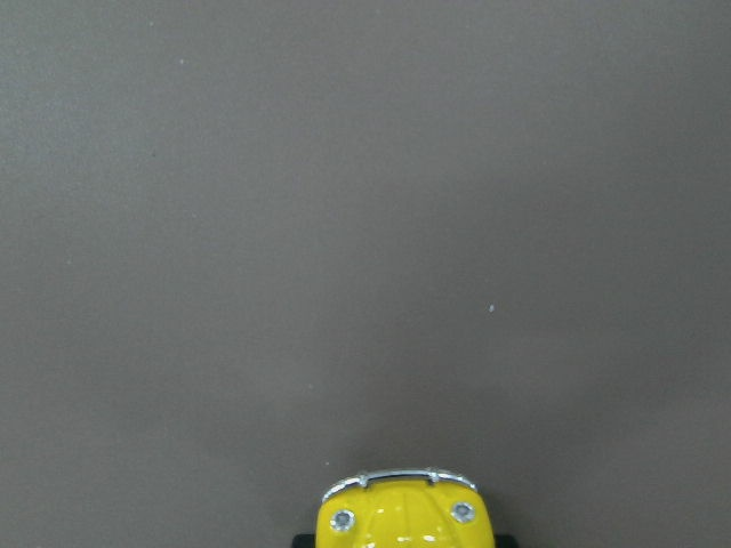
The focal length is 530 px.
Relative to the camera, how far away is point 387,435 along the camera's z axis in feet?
0.589

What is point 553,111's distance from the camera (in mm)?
192

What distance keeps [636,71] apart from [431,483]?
6.42 inches

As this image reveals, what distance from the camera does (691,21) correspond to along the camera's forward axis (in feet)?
0.647

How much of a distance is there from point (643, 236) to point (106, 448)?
199mm

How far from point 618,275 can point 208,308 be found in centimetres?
14.4

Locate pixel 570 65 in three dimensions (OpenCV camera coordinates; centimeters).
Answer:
(7.5, -7.7, 19.4)

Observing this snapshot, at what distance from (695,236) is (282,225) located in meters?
0.147

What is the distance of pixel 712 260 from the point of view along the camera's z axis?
7.40 inches

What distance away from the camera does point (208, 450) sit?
0.178m

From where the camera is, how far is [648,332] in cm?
18.5

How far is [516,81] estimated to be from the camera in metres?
0.193

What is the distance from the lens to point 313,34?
0.635 ft

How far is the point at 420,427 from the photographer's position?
0.180 m

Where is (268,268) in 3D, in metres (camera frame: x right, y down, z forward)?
(-0.034, -0.003, 0.185)

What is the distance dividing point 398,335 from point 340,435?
0.039 m

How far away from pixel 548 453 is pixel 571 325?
0.044 metres

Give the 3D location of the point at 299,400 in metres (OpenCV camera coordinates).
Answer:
(-0.022, 0.042, 0.180)
